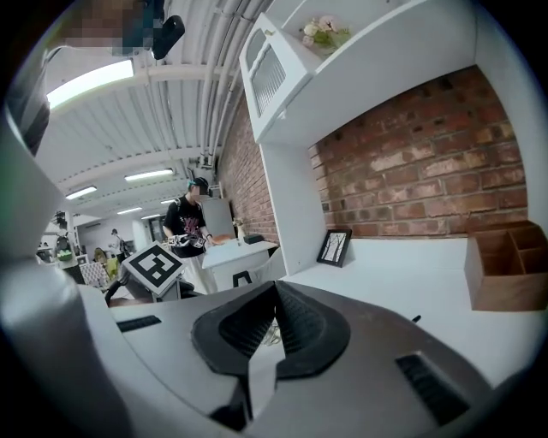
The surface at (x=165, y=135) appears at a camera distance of one hundred eighty-one centimetres.
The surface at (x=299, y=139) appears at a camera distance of forty-six centimetres.
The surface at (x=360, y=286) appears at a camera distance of twenty-nine centimetres.
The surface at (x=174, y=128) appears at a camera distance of one hundred seventy-five centimetres.
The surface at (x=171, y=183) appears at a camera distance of three hundred forty-six centimetres.
